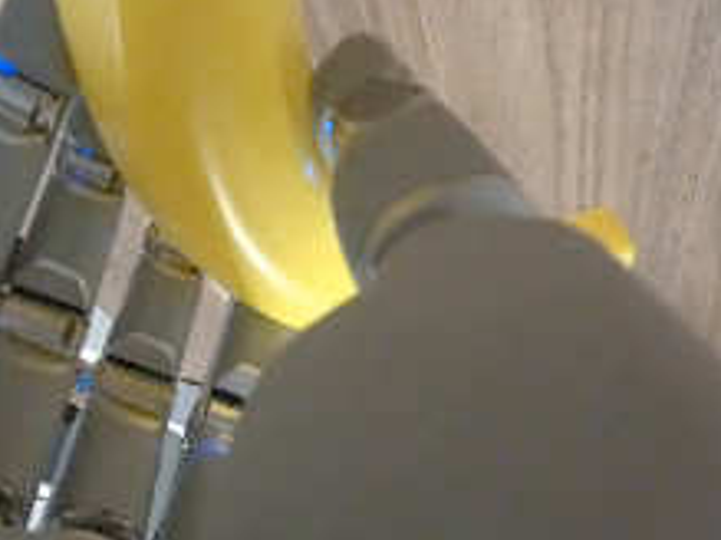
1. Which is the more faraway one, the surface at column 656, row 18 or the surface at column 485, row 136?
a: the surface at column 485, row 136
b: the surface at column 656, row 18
a
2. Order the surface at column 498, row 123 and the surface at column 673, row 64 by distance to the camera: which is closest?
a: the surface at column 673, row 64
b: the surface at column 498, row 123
a
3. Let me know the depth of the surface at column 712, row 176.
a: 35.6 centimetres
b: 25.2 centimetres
b
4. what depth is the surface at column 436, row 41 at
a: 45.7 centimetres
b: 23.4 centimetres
b
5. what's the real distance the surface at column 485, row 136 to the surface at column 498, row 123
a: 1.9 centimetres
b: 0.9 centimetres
b
